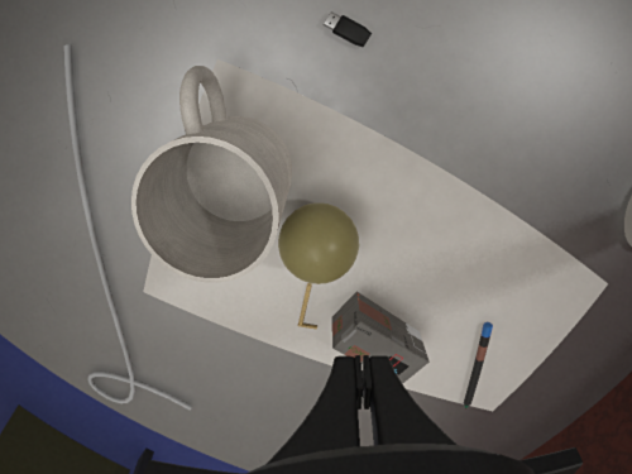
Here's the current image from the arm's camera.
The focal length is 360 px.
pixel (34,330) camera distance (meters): 0.339
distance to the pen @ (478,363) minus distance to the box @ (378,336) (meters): 0.059
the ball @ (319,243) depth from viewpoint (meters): 0.224
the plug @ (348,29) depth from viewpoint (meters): 0.208
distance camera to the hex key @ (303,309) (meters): 0.307
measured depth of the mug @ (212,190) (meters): 0.262
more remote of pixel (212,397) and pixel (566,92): pixel (212,397)
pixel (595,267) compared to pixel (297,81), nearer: pixel (297,81)
